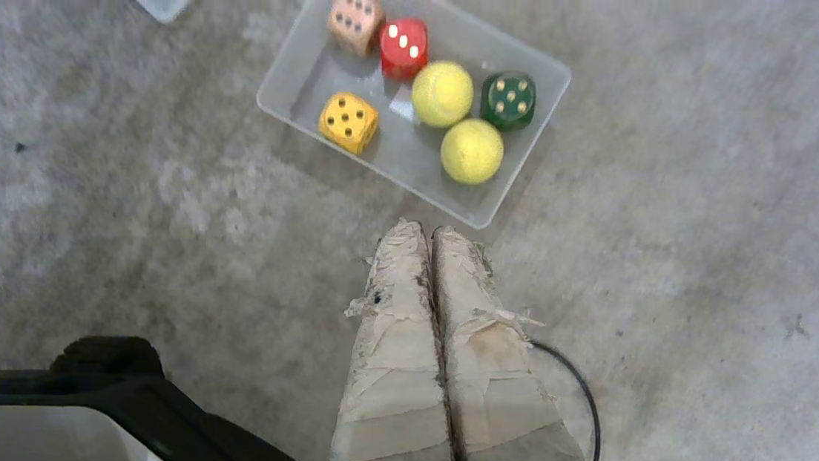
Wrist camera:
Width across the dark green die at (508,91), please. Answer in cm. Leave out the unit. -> 5.3
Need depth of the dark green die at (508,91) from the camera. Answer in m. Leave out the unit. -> 0.477
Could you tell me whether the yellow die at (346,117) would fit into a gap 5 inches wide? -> yes
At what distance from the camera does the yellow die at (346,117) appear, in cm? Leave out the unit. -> 49.1
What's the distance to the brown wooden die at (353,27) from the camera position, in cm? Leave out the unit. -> 48.2
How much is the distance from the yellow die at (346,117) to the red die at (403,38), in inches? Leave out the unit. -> 3.8
